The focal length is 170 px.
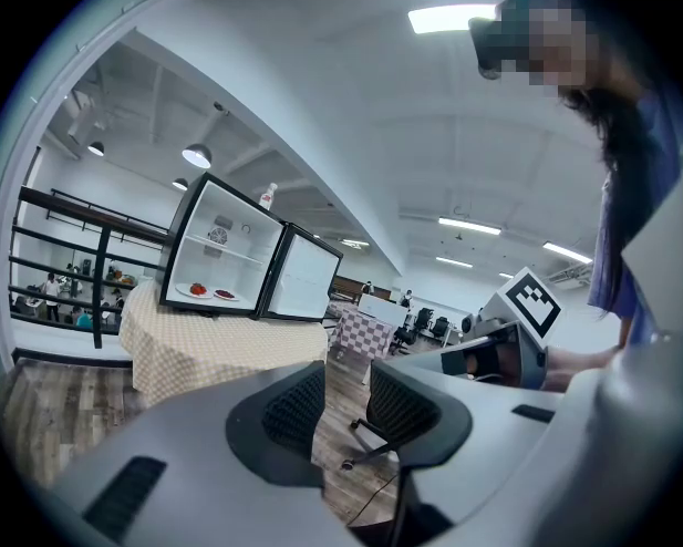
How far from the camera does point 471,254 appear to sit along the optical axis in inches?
190.72

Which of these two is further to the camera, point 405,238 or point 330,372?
point 405,238

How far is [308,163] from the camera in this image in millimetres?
1659

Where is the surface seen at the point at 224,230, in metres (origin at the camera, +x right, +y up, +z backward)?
(-0.566, 0.208, -0.705)

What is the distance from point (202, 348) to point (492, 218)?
5.088m

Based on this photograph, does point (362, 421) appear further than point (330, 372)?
No

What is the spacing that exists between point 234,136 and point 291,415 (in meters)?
4.284

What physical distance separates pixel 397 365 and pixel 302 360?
1.762 ft

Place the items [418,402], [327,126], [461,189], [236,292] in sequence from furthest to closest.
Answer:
[461,189], [327,126], [236,292], [418,402]

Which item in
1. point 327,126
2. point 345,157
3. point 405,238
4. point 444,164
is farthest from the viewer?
point 405,238

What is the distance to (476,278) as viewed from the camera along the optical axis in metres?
5.210

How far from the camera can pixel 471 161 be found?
2.107 meters

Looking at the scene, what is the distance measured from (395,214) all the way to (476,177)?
223.6 centimetres

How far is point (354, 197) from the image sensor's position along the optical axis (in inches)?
101.66

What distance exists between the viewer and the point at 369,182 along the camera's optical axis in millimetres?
2865

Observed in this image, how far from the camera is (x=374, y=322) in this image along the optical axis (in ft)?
5.910

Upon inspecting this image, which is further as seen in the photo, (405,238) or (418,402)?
(405,238)

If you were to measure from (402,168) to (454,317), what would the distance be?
5.165 meters

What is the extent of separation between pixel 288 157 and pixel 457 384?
2.114 m

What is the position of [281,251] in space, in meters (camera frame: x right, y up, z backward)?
(-0.274, 0.100, -0.743)

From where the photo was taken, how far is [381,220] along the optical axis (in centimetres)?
367.7

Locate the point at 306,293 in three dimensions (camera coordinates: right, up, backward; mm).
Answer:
(-194, -112, -903)

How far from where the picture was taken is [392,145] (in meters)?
2.488
